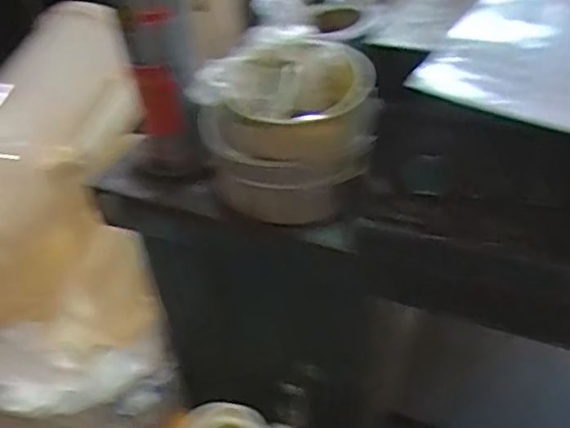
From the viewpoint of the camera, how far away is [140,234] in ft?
2.017

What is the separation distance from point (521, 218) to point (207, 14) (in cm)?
99.3

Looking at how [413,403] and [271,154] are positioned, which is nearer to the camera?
[271,154]

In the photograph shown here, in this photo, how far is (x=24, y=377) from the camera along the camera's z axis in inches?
27.95

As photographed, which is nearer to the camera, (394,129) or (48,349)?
(394,129)

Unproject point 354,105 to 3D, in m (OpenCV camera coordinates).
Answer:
(0.053, -0.083, 0.460)

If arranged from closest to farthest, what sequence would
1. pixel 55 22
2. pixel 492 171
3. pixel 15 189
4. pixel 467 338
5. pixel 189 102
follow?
pixel 492 171, pixel 189 102, pixel 15 189, pixel 55 22, pixel 467 338

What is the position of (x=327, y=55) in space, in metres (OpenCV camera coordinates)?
(0.033, -0.125, 0.474)

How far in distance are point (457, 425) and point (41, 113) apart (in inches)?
33.12

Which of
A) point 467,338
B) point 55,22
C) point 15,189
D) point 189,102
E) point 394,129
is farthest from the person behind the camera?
point 467,338

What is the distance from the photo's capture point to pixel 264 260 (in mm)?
541

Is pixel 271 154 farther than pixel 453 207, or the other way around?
pixel 271 154

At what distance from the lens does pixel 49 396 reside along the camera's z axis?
2.238 ft

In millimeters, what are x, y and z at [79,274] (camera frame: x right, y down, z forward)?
(-235, 70, 689)

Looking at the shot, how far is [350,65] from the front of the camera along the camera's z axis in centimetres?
48.0

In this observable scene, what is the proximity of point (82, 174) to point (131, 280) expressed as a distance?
149mm

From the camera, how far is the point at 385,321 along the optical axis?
37.83 inches

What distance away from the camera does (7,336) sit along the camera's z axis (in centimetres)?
72.2

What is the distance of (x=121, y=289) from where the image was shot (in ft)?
2.340

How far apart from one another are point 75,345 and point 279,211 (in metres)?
0.392

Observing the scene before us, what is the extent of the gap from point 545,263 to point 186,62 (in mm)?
340

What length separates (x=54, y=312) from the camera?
732mm

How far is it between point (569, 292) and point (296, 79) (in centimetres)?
25.6
